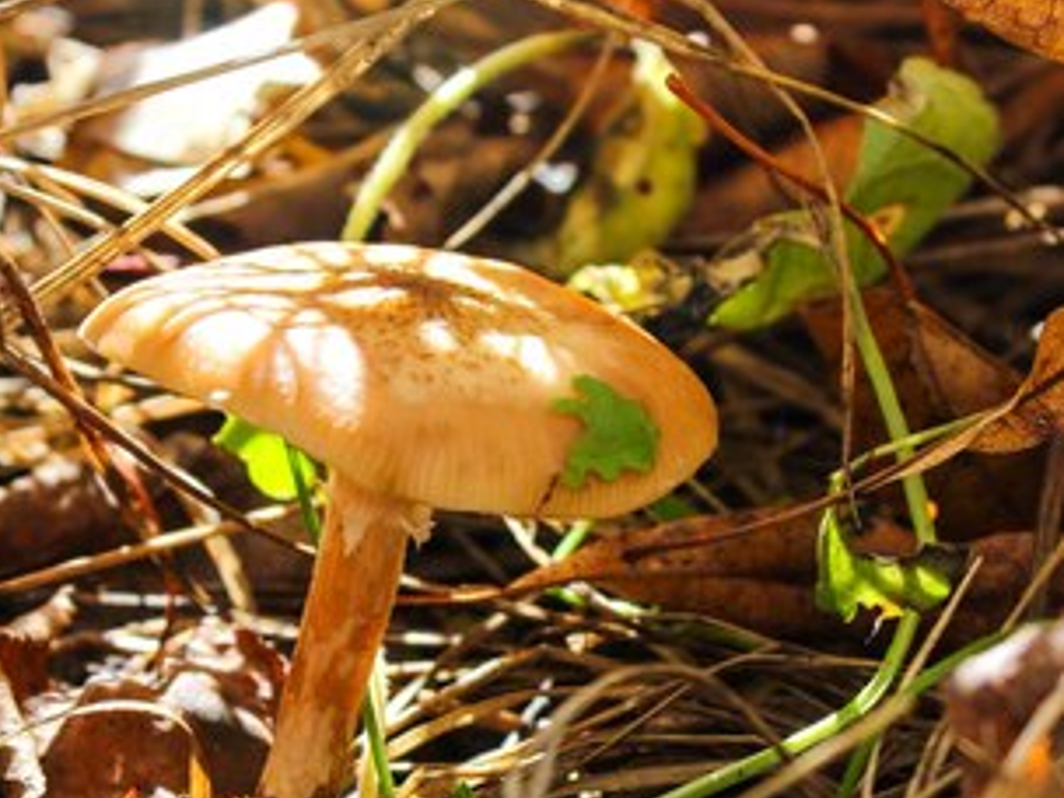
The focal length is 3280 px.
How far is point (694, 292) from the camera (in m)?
0.380
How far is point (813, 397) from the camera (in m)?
0.394
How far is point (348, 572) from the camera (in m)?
0.323
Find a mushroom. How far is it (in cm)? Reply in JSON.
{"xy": [400, 453], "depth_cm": 29.0}
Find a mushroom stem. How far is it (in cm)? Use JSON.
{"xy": [320, 701], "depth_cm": 32.7}
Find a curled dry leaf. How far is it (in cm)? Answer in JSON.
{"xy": [110, 740], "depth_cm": 34.7}
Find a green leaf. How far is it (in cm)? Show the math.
Location: (880, 190)
Edges: (722, 327), (981, 89)
Size in the image = sqrt((981 - 722)**2 + (327 - 89)**2) = 352 px
Real size ~ 4.0 cm
Distance from the camera = focal length * real size / size in the image = 3280 * 4.0 / 352 = 37.3 cm
